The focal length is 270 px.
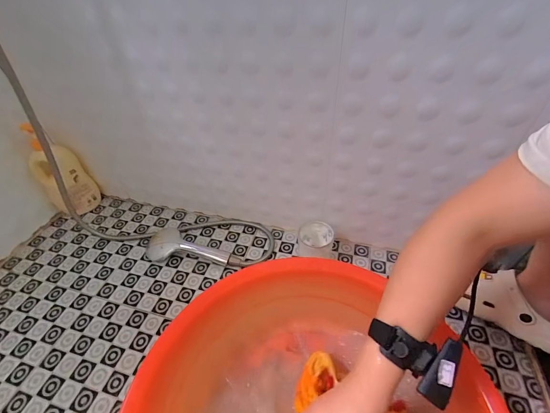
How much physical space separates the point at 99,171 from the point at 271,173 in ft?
1.575

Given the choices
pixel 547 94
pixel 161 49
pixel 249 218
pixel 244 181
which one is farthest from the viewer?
pixel 249 218

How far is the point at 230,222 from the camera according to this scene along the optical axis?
0.730 m

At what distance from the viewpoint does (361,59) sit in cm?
39.2

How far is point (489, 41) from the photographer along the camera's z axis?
347mm

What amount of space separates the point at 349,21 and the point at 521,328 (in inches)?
21.88

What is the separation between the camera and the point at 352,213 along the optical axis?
60.5 cm

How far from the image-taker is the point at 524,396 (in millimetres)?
434

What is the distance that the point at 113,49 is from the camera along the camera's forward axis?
480 millimetres

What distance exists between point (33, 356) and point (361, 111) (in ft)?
2.470

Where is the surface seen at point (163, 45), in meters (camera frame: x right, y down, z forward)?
(-0.186, -0.270, 0.451)

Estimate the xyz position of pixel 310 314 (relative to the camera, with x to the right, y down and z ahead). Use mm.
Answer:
(68, 209, 520)

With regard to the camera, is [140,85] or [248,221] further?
[248,221]

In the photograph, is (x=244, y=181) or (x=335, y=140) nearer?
(x=335, y=140)

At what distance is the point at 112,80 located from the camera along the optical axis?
523 millimetres

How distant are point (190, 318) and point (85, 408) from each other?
0.803 ft

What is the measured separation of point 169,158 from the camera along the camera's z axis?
24.89 inches

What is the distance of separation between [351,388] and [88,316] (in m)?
0.546

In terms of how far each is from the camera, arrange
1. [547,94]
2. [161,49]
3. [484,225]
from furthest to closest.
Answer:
1. [161,49]
2. [547,94]
3. [484,225]

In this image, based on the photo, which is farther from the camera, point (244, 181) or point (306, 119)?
point (244, 181)

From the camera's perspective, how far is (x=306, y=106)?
1.502ft

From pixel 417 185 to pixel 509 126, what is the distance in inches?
6.09

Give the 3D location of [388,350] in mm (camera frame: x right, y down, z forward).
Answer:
(123, 156, 292)
